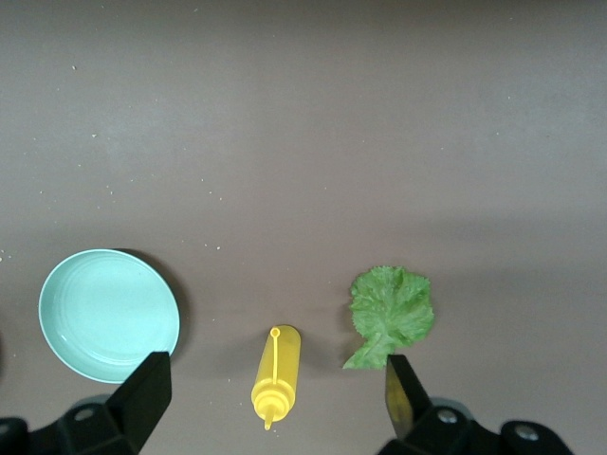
To carry the yellow squeeze bottle at x=272, y=393 over to the lettuce, should the arm head toward the left side of the frame? -> no
With x counting up from the image's left edge, would assigning the yellow squeeze bottle at x=272, y=393's x to the lettuce by mistake give an x that is too small or too large? -> too small
In a top-to-bottom list of what's in the photo, would the lettuce be placed after the yellow squeeze bottle at x=272, y=393? -> no
